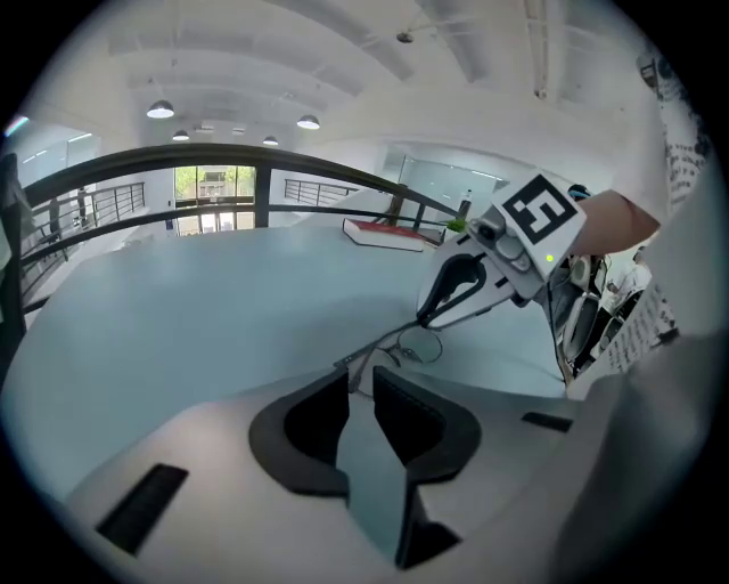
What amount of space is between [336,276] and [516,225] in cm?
28.0

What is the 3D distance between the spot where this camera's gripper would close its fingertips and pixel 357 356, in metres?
0.074

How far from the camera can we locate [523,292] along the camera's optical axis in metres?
0.128

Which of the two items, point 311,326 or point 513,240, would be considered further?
point 311,326

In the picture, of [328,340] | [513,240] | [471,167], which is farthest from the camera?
[471,167]

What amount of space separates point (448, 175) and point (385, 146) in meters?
2.147

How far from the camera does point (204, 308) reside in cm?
17.8

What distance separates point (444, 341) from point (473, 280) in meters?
0.092

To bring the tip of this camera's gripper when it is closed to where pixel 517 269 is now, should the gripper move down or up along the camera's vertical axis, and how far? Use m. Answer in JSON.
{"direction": "up", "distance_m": 0.069}

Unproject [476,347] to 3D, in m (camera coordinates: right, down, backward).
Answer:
(0.169, 0.091, -0.221)

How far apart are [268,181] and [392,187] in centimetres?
82.0

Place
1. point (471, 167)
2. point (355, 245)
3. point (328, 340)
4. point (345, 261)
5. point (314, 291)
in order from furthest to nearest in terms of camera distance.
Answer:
point (471, 167) → point (355, 245) → point (345, 261) → point (314, 291) → point (328, 340)

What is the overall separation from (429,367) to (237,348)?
213 millimetres

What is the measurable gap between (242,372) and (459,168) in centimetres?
605.8

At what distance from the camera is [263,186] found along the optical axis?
22.49 inches

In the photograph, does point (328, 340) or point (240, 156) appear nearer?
point (328, 340)

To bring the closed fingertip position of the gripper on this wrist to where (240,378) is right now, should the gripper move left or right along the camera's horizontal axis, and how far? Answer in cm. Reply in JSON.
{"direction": "left", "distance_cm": 11.9}

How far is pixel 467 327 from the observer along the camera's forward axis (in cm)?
25.8

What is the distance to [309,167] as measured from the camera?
0.654 meters

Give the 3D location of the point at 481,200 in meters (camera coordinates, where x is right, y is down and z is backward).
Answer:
(3.442, -2.516, -4.107)

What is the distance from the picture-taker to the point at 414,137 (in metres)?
3.058

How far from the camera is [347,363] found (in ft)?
0.553

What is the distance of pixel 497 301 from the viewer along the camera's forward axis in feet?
0.467

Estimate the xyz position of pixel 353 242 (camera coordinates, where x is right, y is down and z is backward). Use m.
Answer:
(-0.030, -0.141, -0.535)

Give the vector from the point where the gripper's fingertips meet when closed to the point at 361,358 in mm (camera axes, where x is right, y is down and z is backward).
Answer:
(-9, 25, -68)

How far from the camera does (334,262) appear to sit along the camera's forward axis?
374 mm

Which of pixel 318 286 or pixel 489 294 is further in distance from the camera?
pixel 318 286
